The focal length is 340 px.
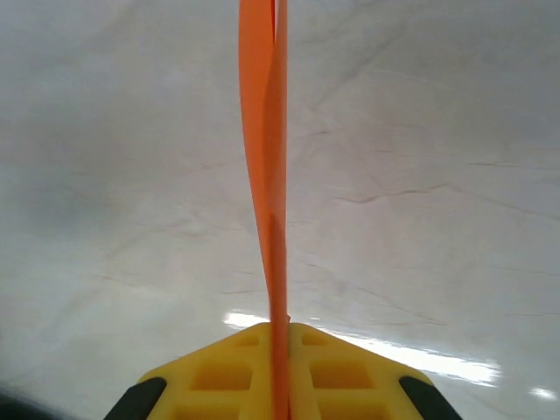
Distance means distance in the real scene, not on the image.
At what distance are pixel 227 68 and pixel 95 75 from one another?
14.0 centimetres

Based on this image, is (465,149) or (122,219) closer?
(465,149)

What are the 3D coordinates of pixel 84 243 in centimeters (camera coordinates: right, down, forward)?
(-18.5, 3.1, 33.1)

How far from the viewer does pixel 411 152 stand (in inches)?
8.33

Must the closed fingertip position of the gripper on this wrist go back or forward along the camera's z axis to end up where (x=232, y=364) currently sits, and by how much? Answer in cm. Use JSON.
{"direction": "back", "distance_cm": 2.4}

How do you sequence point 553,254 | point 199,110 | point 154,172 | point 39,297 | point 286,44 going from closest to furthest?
point 553,254
point 286,44
point 199,110
point 154,172
point 39,297

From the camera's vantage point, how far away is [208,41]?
262 mm

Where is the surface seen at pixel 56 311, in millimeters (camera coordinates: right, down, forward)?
(-228, 104, 354)

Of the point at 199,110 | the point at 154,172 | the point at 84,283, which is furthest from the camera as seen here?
the point at 84,283

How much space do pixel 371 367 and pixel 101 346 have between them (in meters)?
0.342

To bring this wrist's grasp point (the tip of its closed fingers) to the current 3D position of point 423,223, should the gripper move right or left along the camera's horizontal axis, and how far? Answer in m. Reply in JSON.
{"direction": "right", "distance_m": 0.089}

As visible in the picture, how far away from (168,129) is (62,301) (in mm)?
217

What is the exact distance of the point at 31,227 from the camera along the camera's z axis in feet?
1.185

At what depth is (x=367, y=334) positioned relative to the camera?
230 millimetres

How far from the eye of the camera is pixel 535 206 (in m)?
0.189

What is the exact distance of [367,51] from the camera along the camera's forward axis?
218 millimetres

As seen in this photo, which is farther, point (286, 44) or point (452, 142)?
point (286, 44)

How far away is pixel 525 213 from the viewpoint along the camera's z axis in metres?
0.190

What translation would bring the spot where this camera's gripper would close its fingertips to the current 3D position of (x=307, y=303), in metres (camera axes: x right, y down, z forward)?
(0.021, 0.031, 0.153)

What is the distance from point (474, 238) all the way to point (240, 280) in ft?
0.534

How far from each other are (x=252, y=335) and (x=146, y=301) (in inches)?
10.02

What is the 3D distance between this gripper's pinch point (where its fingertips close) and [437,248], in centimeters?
15.3

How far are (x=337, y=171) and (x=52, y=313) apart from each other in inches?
13.06

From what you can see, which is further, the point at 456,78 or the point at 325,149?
the point at 325,149

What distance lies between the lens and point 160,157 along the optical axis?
0.287 meters

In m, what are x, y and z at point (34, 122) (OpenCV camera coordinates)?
(-0.247, -0.091, 0.348)

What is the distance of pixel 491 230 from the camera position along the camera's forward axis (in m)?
0.198
